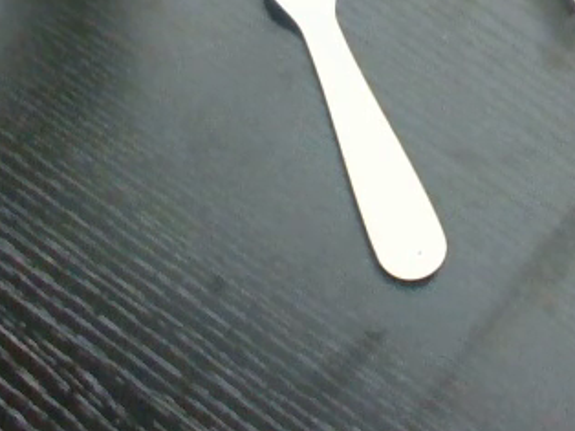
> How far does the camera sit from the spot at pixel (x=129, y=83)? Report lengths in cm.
Its depth is about 38 centimetres.
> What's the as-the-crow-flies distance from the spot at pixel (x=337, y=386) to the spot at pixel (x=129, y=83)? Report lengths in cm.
Somewhere around 13 centimetres.
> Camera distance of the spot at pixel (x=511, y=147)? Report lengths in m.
The depth is 0.37 metres.
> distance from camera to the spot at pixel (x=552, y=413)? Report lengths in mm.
I'd estimate 334 millimetres.
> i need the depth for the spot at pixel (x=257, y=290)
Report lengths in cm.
That's 35 centimetres.
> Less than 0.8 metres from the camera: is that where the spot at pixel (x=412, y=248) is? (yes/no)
Yes.
